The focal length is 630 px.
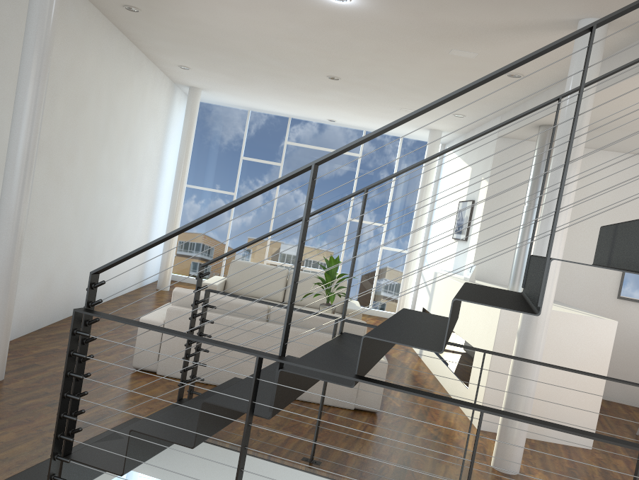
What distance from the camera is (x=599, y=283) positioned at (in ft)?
18.7

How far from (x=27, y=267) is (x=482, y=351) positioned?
3.06 meters

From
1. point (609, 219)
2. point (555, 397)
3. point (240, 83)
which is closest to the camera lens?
point (555, 397)

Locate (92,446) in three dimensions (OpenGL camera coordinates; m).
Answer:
(-0.78, -0.71, -2.13)

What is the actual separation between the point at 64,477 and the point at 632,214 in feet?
16.9

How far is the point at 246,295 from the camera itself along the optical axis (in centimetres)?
657

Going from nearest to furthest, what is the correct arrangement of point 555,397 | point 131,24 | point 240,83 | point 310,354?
point 310,354, point 555,397, point 131,24, point 240,83

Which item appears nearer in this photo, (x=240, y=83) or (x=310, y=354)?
(x=310, y=354)

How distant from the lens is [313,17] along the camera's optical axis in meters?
4.00

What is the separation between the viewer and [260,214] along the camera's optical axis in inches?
331

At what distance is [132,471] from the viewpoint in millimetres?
7440

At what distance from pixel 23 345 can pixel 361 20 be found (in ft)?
9.90

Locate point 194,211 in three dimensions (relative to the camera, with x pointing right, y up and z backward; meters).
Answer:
(-1.67, 0.38, -8.39)

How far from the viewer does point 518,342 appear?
3.35 m

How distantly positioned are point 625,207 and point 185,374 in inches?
172

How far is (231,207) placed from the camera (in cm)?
208

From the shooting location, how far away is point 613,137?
16.7 feet

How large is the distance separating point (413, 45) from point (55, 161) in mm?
2593

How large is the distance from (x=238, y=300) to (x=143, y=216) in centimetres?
330

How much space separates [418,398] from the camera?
14.9 feet

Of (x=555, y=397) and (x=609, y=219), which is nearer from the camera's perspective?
(x=555, y=397)

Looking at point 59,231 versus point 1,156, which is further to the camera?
point 59,231

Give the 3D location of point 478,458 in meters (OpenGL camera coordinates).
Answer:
(0.88, -1.21, -3.49)
